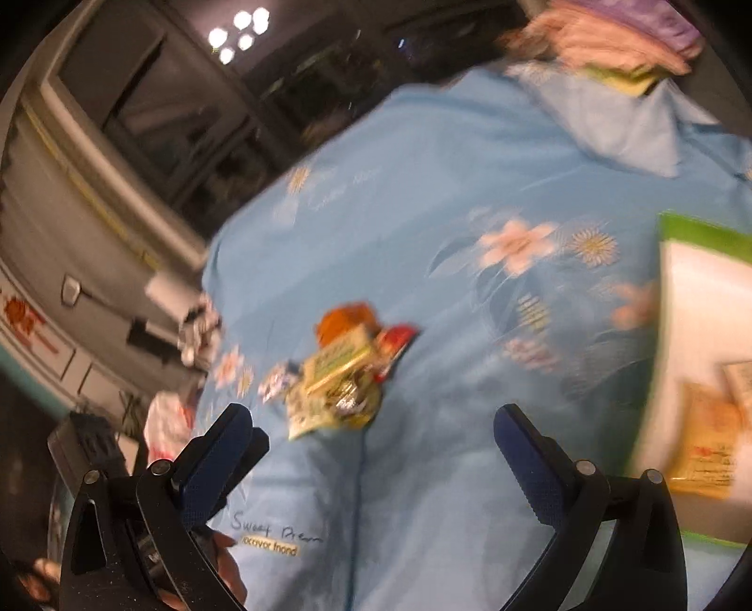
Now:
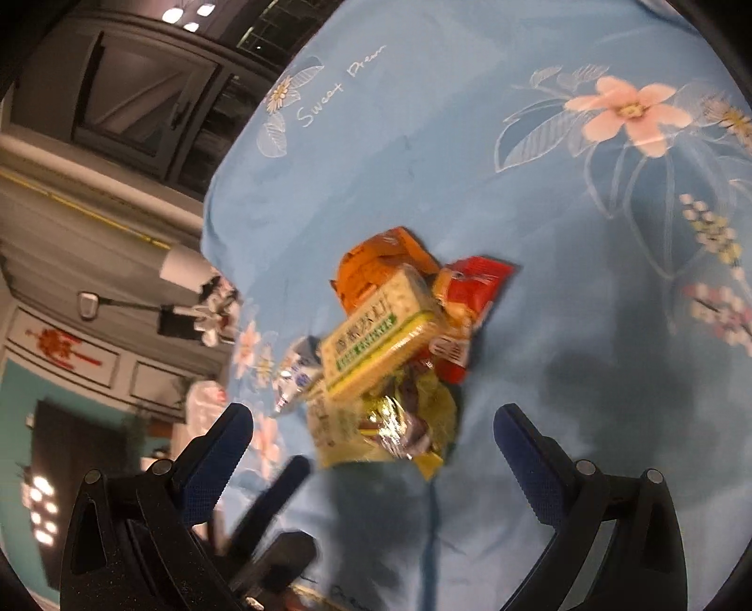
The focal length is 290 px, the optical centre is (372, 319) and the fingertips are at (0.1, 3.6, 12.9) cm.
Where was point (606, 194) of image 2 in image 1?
[480, 294]
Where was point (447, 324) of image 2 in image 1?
[380, 355]
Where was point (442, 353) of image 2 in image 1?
[375, 368]
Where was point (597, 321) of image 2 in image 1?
[456, 356]
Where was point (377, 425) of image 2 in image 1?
[335, 400]
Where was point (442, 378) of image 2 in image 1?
[373, 381]
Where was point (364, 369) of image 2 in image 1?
[331, 376]
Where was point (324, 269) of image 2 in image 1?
[305, 317]
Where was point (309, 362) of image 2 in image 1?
[290, 375]
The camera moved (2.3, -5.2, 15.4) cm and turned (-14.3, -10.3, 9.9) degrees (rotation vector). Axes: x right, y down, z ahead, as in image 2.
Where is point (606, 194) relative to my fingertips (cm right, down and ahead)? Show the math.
Match in image 1: (480, 294)
Lens distortion: too large to triangulate
Estimated depth ~ 11.9 cm
Right of the camera ~ 14.0 cm
Down from the camera ~ -7.6 cm
From the fingertips = (right, down, depth) - fingertips = (14.0, -7.6, 11.9) - (0.1, 3.6, 12.9) = (13.9, -11.2, -1.0) cm
Is that point where the fingertips would close? no
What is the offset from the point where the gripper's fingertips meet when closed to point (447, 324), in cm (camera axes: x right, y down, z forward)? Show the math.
Match in image 1: (380, 355)
Lens distortion: small
Corrected for the turn = (380, 355) rotated by (14.3, 10.3, -9.9) degrees = (433, 276)
Shift in y = 276 - 324 = -48 px
Pixels from centre = 276 - 319 = -43 px
Depth = (focal length * move down - pixels from centre * move ahead) / shift = (290 * (-5.2) - (-43) * 15.4) / (-48) = (-1508 - (-662.2)) / (-48) = -845.8 / (-48) = 17.6 cm
Right of the camera = (x - centre x) * depth / focal length = (447 - 372) * 17.6 / 290 = 4.6 cm
Down from the camera = (y - centre y) * depth / focal length = (324 - 319) * 17.6 / 290 = 0.3 cm
From the fingertips = (right, down, depth) - fingertips = (4.6, 0.3, 17.6) - (0.1, 3.6, 12.9) = (4.5, -3.3, 4.7) cm
Is that point where the fingertips would close? no
